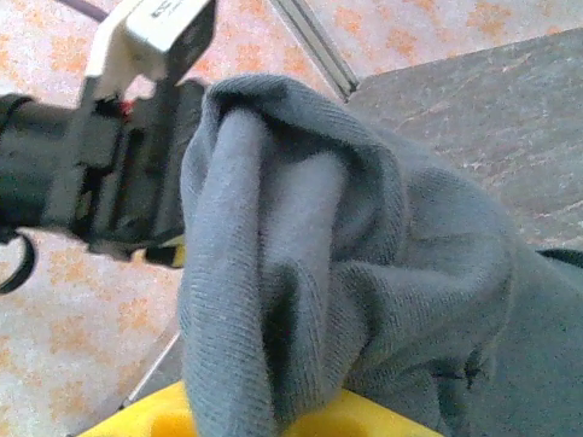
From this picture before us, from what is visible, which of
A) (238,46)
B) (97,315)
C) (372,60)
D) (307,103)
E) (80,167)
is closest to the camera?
(307,103)

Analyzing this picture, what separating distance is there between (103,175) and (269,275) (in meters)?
0.119

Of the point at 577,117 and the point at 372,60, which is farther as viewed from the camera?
the point at 372,60

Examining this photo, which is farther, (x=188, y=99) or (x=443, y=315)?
(x=188, y=99)

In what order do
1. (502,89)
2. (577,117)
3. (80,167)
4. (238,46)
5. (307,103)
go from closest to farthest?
1. (307,103)
2. (80,167)
3. (577,117)
4. (502,89)
5. (238,46)

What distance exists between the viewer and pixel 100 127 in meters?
0.162

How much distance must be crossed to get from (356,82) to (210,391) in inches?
33.70

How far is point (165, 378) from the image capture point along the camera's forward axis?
59.1 cm

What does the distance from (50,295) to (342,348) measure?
24.80 inches

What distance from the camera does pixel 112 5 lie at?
62.3 centimetres

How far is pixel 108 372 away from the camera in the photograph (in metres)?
0.665

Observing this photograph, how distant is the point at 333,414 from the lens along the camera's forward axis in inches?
2.85

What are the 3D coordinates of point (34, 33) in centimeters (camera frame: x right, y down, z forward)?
(-32.4, -23.4, 56.6)

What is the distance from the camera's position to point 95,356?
65.3 centimetres

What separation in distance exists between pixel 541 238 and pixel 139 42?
35.9 centimetres

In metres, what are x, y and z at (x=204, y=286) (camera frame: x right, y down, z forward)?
(-0.012, 0.009, 0.063)

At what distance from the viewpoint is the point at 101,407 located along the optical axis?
2.182 ft

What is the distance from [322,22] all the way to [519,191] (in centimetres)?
48.7

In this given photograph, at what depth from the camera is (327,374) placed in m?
0.072

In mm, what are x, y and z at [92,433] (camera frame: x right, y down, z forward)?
(-28, 30, 65)

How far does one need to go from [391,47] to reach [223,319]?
0.766 m

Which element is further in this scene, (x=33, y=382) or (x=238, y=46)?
(x=238, y=46)

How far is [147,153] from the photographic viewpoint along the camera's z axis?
165 mm
